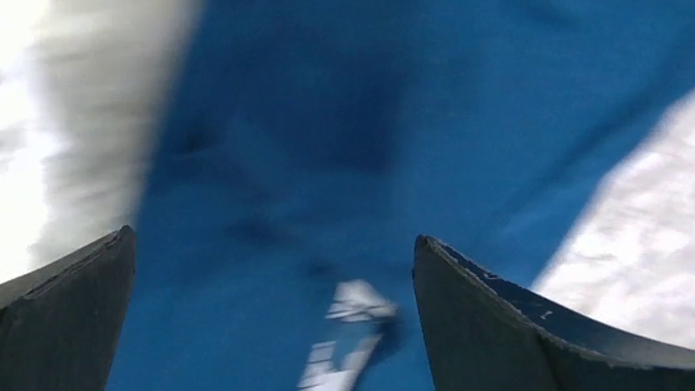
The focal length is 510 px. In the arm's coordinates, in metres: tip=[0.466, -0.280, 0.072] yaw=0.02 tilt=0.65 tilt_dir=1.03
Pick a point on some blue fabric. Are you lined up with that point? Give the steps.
Blue fabric: at (430, 53)
Going straight down, the gripper lands at: (230, 189)
Offset right in the image ~ 0.085 m
Offset up in the image ~ 0.048 m
Image right, in the arm's axes = (cos(yaw), sin(yaw)) = (cos(0.02), sin(0.02)) = (1.000, 0.020)
Image up, in the arm's axes = (-sin(yaw), cos(yaw)) = (-0.020, 1.000)
Move = offset right * image right + offset up * image up = 0.085 * (1.000, 0.020) + 0.048 * (-0.020, 1.000) = (0.084, 0.050) m
Target = tip + move = (0.466, -0.280) + (0.084, 0.050) = (0.550, -0.230) m
Length of the move = sqrt(0.084**2 + 0.050**2) = 0.098 m
Lined up (within 0.02 m)? 0.098 >= 0.02, so no
